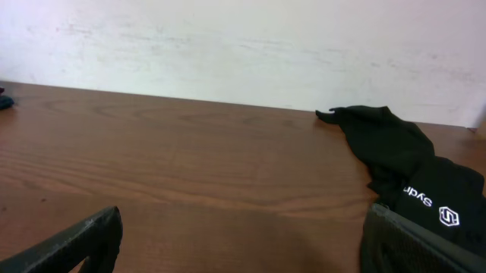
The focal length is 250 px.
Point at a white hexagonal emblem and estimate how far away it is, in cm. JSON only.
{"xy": [448, 217], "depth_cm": 28.0}
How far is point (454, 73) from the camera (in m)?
0.543
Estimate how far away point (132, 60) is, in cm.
58.3
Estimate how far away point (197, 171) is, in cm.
38.2
